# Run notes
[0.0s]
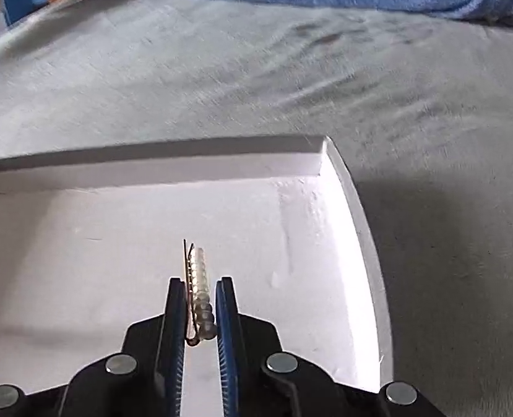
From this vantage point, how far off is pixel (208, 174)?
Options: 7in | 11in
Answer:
11in
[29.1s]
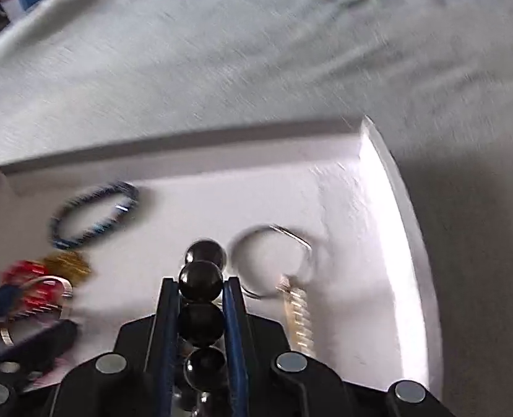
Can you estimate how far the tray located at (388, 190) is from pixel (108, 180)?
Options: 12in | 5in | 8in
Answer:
8in
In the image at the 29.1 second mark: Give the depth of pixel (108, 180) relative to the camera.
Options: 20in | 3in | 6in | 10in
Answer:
10in
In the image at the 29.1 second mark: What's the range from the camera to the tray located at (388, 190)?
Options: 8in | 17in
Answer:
8in
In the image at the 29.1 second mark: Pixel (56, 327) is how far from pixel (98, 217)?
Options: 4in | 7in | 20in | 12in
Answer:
4in
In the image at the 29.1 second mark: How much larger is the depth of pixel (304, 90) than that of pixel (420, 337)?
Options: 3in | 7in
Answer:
7in
